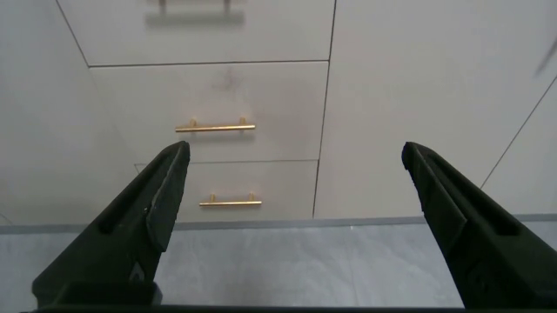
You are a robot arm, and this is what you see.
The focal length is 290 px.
Query: Estimate, in the real 3D scene, the distance from pixel column 533, row 116 to pixel column 181, row 76. Round it. Use a full sentence.
Result: The straight-line distance between pixel column 533, row 116 and pixel column 181, row 76 is 74 centimetres.
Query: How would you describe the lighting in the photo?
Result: Soft and fairly even
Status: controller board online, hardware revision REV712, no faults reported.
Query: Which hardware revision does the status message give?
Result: The hardware revision given is REV712.
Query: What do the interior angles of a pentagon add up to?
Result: 540 degrees
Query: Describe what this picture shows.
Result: A wrist or gripper camera looks at pale cabinetry with brass-coloured bar handles above a grey floor, with two black gripper fingers at the lower edges.
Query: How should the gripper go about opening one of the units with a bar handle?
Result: Grip the bar handle firmly around its middle and pull straight out slowly.
